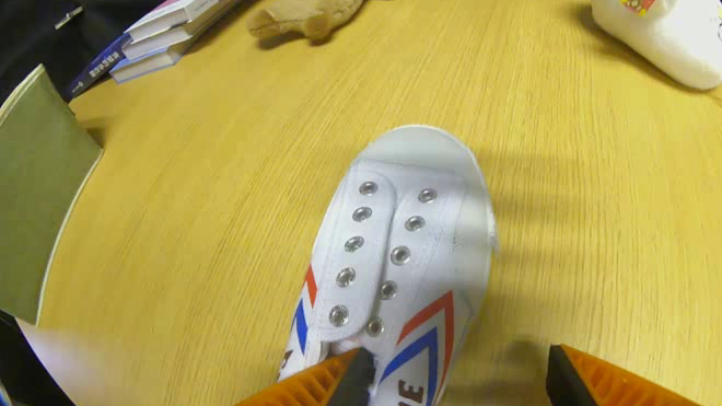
Depth estimate for the round wooden table at (630, 223), please. (in cm) Number only.
Answer: 16.8
What is the direct line distance between the white plush toy at (668, 22) and the round wooden table at (630, 223), in cm? Number only.
Answer: 21.1
Estimate the camera's range to the white canvas sneaker at (395, 268). (in cm) Number only.
Answer: 14.5
Depth comparison between the spot at (193, 394) and the spot at (228, 71): which is farther?
Answer: spot at (228, 71)
Depth-wise, how much farther is the spot at (280, 51) than the spot at (349, 326), in cm? Number only.
Answer: 24.1
Is the spot at (570, 204) nearer than 7 cm to the camera or not? True or false?
Answer: False.
Is the white plush toy at (668, 22) in excess of 8 cm from the lens? True or false?
Answer: True.
How much distance separates the camera from the spot at (643, 368), in cm? Number only.
Answer: 12.3
